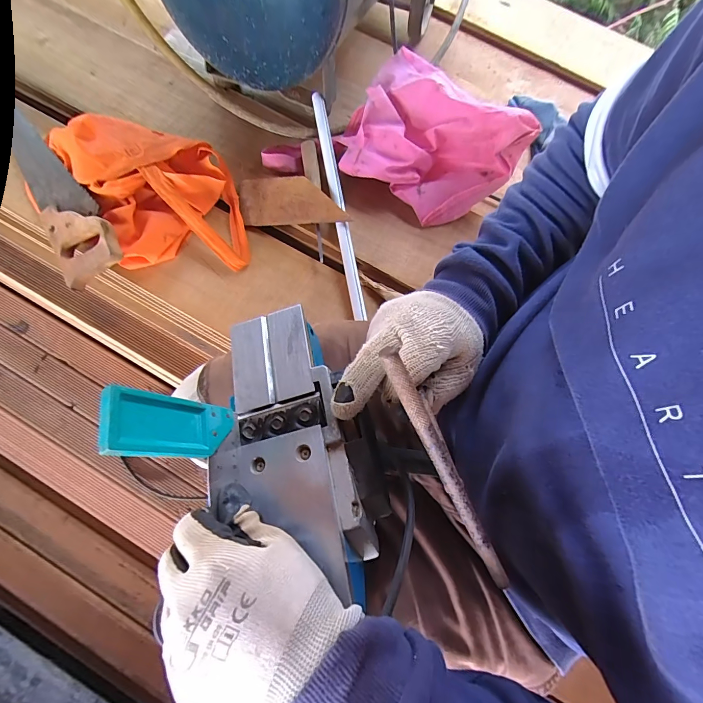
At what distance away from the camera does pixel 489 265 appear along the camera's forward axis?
312 millimetres

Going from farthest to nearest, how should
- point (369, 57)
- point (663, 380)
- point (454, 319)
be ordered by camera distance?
point (369, 57)
point (454, 319)
point (663, 380)

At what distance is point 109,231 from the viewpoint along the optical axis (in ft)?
1.703

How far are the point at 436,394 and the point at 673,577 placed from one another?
0.159 m

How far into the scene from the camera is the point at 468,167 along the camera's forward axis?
0.594m

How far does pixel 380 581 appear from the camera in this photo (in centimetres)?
32.2

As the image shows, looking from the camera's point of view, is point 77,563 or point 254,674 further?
point 77,563

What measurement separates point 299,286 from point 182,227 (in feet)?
0.675

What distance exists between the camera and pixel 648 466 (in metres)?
0.175

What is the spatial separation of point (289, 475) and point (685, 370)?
25.3 centimetres

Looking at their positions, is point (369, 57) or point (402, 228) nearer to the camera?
point (402, 228)

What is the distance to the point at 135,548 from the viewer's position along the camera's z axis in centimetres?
72.5

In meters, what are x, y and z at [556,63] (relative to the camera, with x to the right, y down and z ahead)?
(0.486, -0.683, 0.842)

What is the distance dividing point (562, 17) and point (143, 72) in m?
0.965

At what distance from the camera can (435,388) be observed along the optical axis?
0.916 ft

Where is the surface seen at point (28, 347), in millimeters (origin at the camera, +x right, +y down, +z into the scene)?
(-747, -10, 822)

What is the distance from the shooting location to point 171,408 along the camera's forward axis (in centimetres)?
24.7

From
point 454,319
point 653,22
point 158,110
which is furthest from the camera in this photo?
point 653,22

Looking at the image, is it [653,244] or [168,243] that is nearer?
[653,244]

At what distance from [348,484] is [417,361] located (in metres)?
0.107

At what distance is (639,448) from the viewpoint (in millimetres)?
179

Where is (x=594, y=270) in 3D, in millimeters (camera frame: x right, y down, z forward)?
(160, -54, 234)

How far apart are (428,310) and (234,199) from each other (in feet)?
1.570
